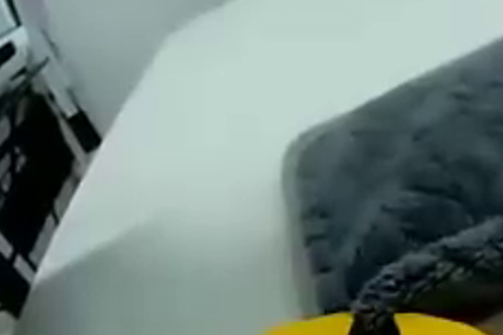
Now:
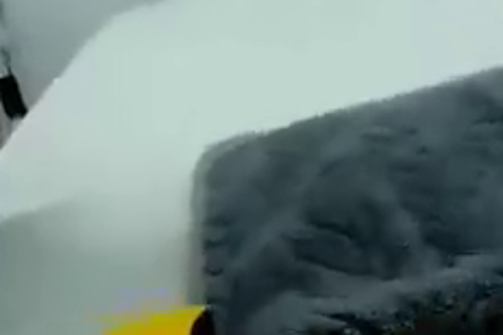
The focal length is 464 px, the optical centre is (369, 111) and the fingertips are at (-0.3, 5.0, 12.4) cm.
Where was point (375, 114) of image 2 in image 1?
[453, 74]
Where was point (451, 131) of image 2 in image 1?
out of view
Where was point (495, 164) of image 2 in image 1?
out of view
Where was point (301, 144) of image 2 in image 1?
[385, 119]
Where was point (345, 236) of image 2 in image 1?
[453, 200]
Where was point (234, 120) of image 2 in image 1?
[308, 113]
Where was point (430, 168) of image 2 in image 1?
out of view
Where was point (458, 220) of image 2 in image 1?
out of view
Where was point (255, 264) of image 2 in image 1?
[363, 250]
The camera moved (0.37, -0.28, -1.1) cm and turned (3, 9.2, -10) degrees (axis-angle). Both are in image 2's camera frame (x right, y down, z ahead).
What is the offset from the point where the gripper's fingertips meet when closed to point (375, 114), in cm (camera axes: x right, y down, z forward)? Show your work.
In image 1: (453, 74)
Lens distortion: small
Without the rotation = (453, 74) rotated by (-3, -9.2, 10) degrees = (381, 107)
Disparity in y = 107 - 114 = -7 px, too small to triangulate
Estimated depth ≈ 24.5 cm
Right of the camera = (x - centre x) * depth / focal length = (375 - 369) * 24.5 / 464 = 0.3 cm
Down from the camera = (y - centre y) * depth / focal length = (114 - 111) * 24.5 / 464 = 0.2 cm
From the fingertips = (right, down, depth) - fingertips = (0.3, 0.2, 24.5) - (-0.3, 5.0, 12.4) = (0.6, -4.8, 12.1) cm
Between the fingers? no
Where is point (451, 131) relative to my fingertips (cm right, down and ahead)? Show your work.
In image 1: out of view, so can't triangulate
Estimated depth ≈ 22.2 cm
Right of the camera = (x - centre x) * depth / focal length = (451 - 369) * 22.2 / 464 = 3.9 cm
Down from the camera = (y - centre y) * depth / focal length = (131 - 111) * 22.2 / 464 = 1.0 cm
From the fingertips = (right, down, depth) - fingertips = (3.9, 1.0, 22.2) - (-0.3, 5.0, 12.4) = (4.2, -4.0, 9.8) cm
Between the fingers? no
